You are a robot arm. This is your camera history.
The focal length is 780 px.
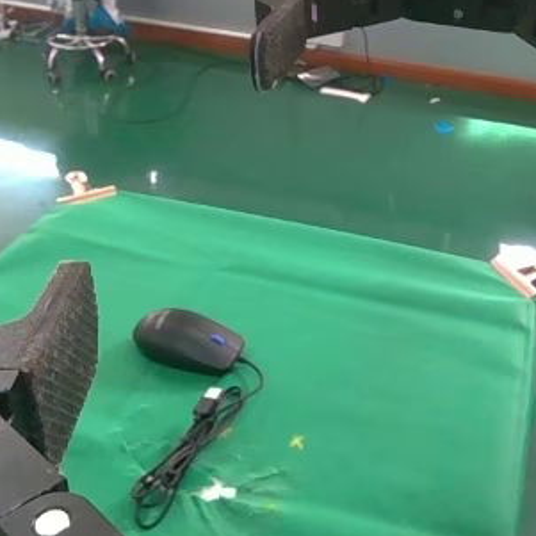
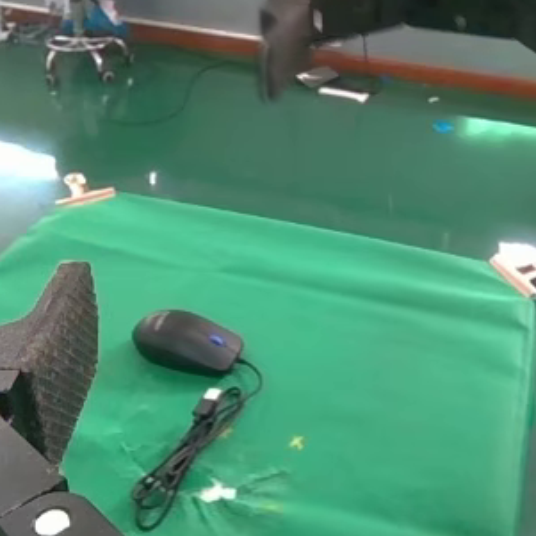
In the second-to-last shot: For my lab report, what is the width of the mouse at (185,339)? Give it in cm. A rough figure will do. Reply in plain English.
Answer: Looks like 6 centimeters.
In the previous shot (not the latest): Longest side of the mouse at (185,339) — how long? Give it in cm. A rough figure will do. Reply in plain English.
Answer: Roughly 11 centimeters.
